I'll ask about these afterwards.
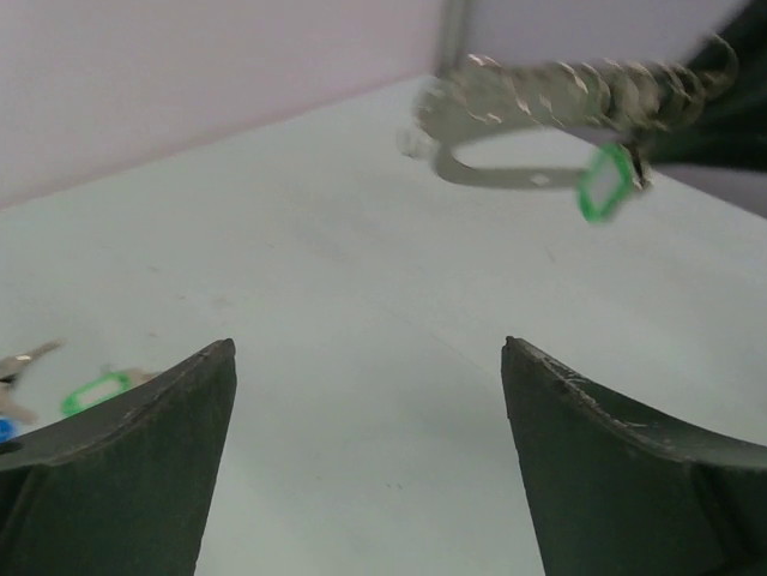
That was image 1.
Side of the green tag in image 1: right.
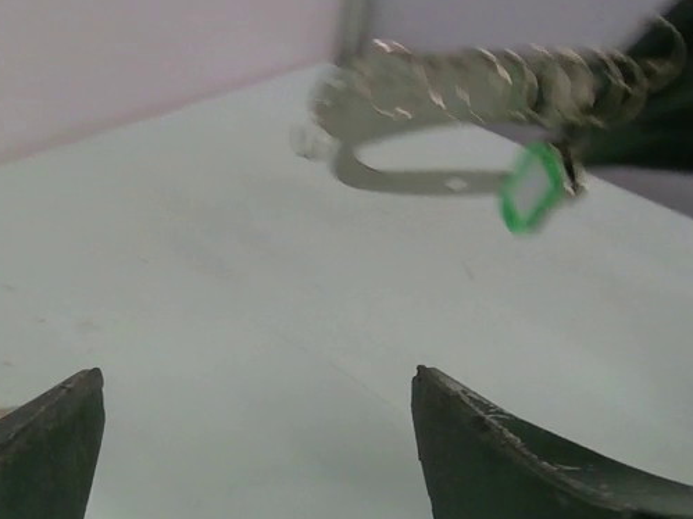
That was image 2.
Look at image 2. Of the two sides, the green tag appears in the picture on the right.
